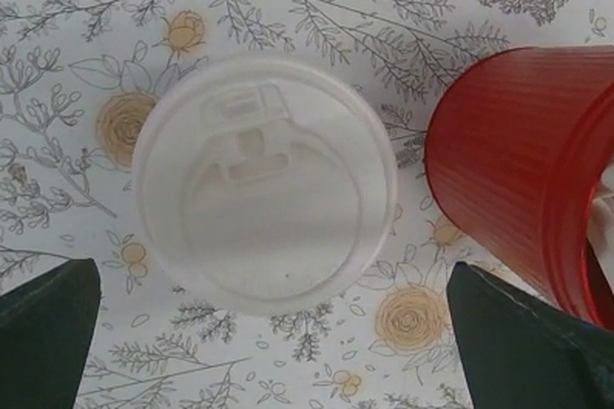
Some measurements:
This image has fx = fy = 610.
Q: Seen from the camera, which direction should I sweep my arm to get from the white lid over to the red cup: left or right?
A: right
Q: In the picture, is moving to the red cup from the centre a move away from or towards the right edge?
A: towards
